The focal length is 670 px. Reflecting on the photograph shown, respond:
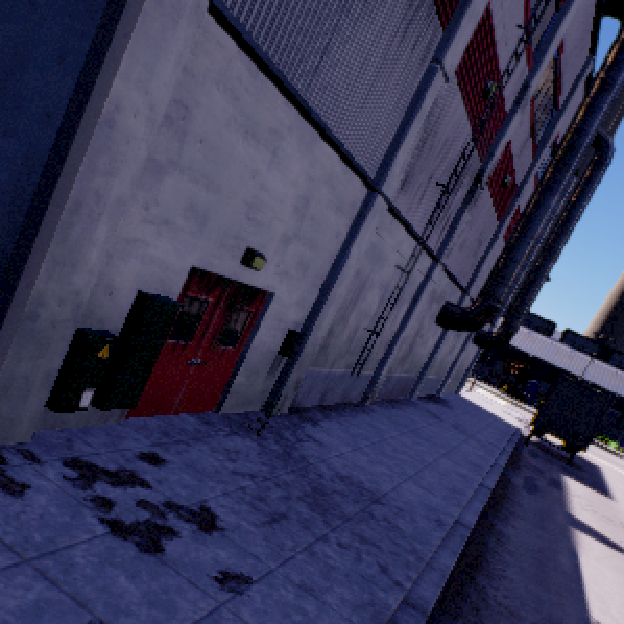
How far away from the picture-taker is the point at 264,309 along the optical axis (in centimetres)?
1175

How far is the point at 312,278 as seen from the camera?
510 inches

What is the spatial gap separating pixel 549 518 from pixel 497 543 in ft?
19.9

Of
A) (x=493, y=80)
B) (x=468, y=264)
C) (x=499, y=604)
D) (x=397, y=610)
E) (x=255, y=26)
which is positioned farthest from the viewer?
(x=468, y=264)

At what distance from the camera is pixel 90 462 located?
23.8ft

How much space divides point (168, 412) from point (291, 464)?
2246 millimetres

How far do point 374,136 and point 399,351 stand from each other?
1158cm

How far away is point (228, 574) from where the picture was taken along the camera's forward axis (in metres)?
6.24

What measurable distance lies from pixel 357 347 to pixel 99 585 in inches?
529

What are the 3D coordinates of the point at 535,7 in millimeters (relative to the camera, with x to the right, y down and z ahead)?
(5501, -7501, 18587)

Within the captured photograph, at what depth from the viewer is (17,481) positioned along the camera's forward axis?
6038 millimetres

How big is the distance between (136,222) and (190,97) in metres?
1.45

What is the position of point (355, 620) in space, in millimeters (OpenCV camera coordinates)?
(440, 3190, 6584)

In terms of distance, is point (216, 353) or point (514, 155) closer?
point (216, 353)

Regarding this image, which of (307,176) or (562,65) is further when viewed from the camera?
(562,65)

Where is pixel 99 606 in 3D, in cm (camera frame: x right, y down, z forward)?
(-164, 228, 478)

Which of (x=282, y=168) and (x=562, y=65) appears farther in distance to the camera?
(x=562, y=65)

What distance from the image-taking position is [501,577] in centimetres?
1132

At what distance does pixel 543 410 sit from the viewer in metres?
32.2

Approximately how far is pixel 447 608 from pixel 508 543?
5.67 metres

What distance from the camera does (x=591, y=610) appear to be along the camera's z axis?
11.9 m

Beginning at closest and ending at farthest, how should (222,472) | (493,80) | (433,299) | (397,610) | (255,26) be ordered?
1. (397,610)
2. (255,26)
3. (222,472)
4. (493,80)
5. (433,299)

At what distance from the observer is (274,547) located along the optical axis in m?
7.37
